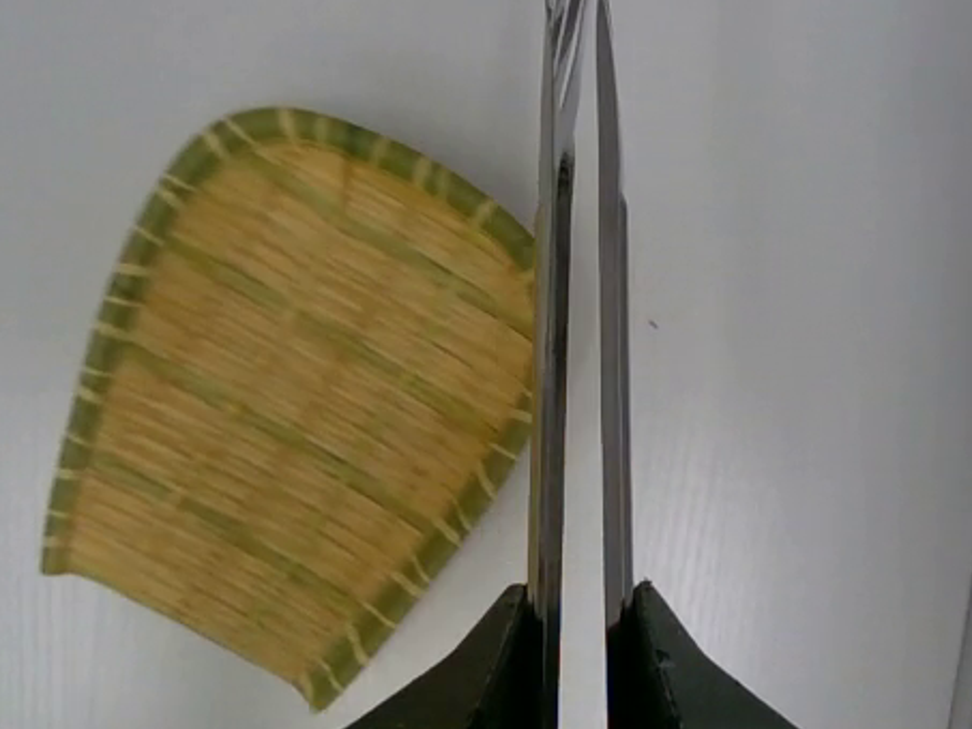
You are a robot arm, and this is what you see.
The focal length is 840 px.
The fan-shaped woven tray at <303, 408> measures 16.4 cm across.
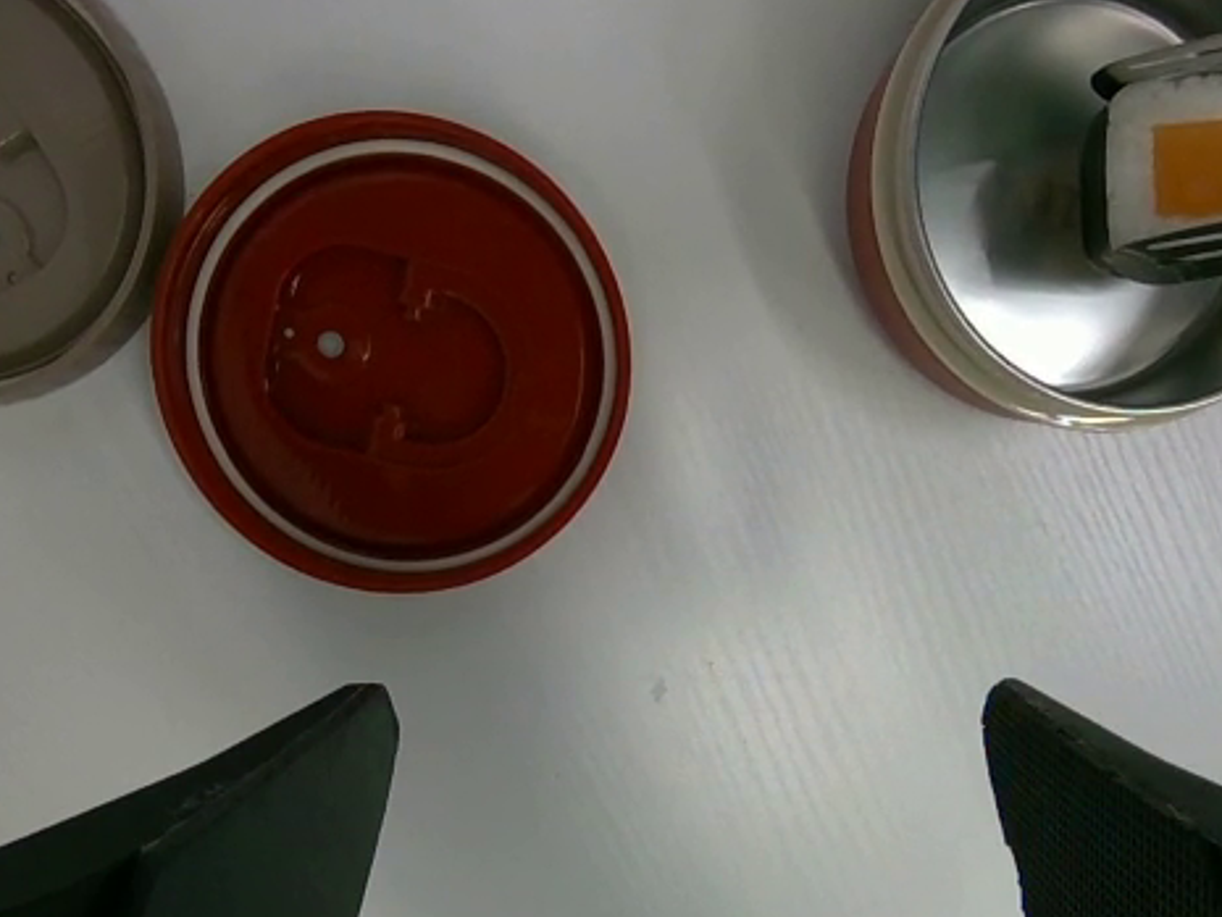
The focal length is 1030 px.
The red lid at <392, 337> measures 11.8 cm across.
